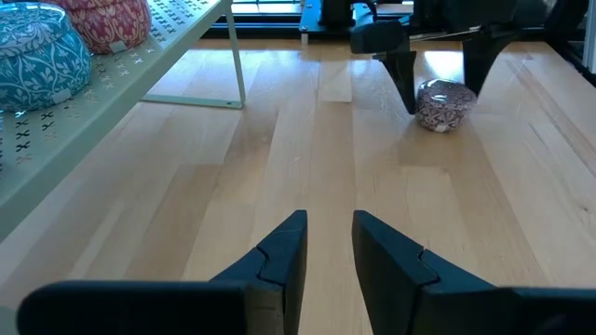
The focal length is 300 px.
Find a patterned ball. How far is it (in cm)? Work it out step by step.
Pixel: (445, 99)
Edges: (417, 100), (468, 112)
Span in the image = sqrt((468 - 417)^2 + (112 - 100)^2) = 52 px
Physical span ≈ 5.5 cm
Distance from the camera = focal length * physical span / span in the image = 300 * 5.5 / 52 = 31.7 cm
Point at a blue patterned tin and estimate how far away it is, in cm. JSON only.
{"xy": [44, 52], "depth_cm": 14.8}
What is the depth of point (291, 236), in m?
0.081
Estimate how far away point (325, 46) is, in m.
0.506
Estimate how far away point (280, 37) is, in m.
0.530
